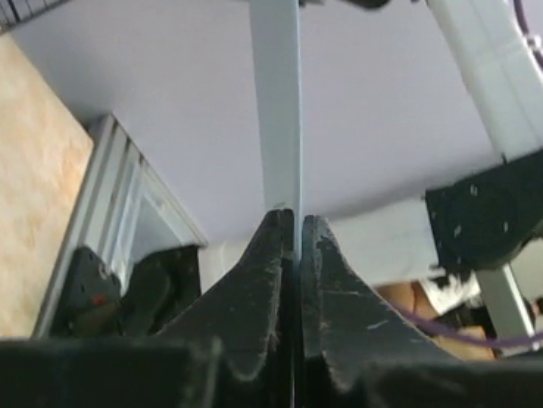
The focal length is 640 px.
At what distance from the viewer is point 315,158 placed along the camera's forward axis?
0.858 meters

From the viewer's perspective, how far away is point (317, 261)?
0.110m

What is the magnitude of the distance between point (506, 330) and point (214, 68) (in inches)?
27.75

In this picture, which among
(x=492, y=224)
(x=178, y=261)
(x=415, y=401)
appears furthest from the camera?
(x=178, y=261)

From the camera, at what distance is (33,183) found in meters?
0.617

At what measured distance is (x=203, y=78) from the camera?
78.3 centimetres

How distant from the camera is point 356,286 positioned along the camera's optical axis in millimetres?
98

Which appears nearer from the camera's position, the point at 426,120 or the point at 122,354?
the point at 122,354

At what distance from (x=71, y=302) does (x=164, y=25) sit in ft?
1.089

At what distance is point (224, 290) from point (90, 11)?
2.284ft

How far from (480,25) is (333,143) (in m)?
0.367

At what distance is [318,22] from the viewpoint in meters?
0.730

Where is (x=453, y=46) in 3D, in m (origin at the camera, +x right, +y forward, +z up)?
(0.148, 0.503, 0.128)

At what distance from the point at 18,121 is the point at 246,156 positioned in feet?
1.047

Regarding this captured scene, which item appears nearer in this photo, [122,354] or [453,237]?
[122,354]

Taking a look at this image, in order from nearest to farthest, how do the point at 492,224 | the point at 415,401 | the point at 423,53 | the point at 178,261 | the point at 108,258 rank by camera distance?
the point at 415,401 → the point at 492,224 → the point at 178,261 → the point at 108,258 → the point at 423,53

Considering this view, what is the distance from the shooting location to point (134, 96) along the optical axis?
31.41 inches

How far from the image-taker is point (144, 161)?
0.855 meters

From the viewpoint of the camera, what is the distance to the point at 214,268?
0.527 m

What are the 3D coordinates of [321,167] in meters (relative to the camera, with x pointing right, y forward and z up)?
(0.069, 0.868, 0.051)

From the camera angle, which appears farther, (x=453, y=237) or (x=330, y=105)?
(x=330, y=105)

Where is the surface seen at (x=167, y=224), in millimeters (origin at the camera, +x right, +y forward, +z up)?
(-137, 854, -26)

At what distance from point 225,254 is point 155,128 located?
0.351 meters
